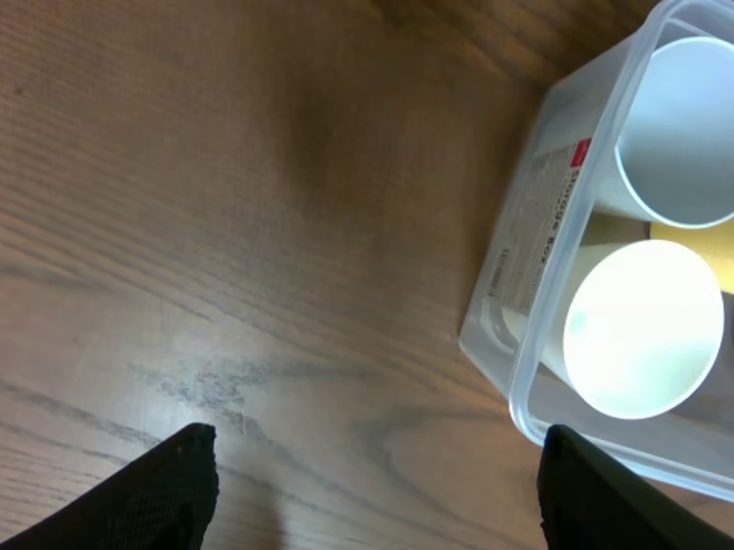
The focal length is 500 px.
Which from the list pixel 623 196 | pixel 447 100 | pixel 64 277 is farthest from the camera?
pixel 447 100

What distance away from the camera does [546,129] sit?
0.27m

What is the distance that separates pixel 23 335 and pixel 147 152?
0.364 feet

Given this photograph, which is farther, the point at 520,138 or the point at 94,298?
the point at 520,138

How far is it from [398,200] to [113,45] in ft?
0.53

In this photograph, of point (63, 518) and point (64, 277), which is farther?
point (64, 277)

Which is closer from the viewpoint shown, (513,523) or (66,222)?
(66,222)

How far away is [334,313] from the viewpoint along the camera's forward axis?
0.898ft

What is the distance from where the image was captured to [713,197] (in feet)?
0.76

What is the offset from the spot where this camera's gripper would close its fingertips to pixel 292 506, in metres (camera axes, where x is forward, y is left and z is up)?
(0.186, 0.042, -0.098)

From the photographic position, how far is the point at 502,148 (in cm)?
28.0

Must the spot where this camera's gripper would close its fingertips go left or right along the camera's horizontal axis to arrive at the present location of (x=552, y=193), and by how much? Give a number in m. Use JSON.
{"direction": "right", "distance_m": 0.086}

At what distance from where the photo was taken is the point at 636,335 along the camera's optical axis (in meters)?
0.21

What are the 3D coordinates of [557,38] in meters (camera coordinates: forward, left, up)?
(0.278, -0.107, 0.133)

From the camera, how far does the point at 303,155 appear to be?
0.859 feet

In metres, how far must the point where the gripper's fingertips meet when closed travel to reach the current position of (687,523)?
0.05

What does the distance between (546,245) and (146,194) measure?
0.19m

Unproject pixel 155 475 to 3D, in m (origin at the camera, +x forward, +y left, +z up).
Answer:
(0.072, 0.031, -0.029)

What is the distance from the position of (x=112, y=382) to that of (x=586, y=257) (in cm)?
23.7

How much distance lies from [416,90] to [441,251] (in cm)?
8.8

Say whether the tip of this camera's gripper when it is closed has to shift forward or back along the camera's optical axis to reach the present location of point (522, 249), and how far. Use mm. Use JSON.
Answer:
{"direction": "forward", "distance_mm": 153}

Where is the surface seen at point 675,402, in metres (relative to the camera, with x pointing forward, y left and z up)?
(0.213, -0.134, -0.055)

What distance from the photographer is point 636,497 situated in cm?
6.6

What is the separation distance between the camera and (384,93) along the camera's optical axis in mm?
266

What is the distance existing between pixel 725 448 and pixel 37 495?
0.40 meters

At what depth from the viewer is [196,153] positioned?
253 millimetres

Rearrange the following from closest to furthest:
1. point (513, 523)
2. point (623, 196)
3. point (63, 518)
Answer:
point (63, 518) → point (623, 196) → point (513, 523)
